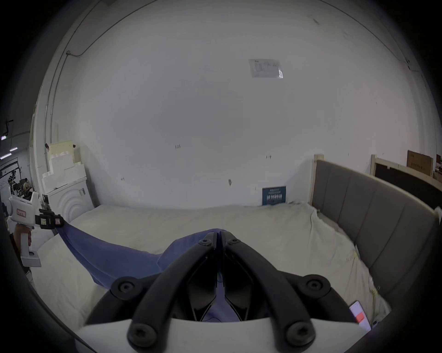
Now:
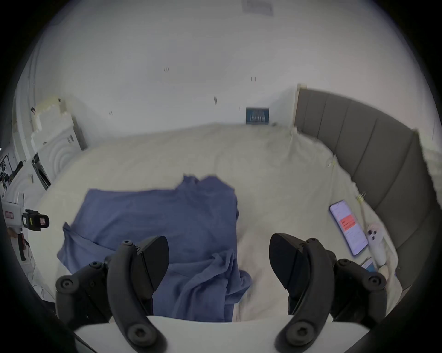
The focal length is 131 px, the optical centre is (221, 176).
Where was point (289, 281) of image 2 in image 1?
on the gripper
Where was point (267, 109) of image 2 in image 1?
[284, 187]
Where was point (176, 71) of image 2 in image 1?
[187, 149]
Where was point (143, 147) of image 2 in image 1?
[154, 237]
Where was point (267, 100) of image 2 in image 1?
[282, 178]
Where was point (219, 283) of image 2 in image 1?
out of view
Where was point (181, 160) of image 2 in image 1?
hidden
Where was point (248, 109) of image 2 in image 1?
[264, 189]
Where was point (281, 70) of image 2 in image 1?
[296, 141]
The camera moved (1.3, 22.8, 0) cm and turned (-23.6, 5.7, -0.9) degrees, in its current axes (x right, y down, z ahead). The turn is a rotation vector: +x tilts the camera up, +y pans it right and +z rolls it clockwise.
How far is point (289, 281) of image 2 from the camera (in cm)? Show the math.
In image 1: it moves with the camera, so can't triangulate
Estimated depth: about 6.4 cm
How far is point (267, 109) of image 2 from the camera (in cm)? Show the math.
In image 1: (284, 187)
Lens distortion: too large to triangulate
Estimated depth: about 86.4 cm
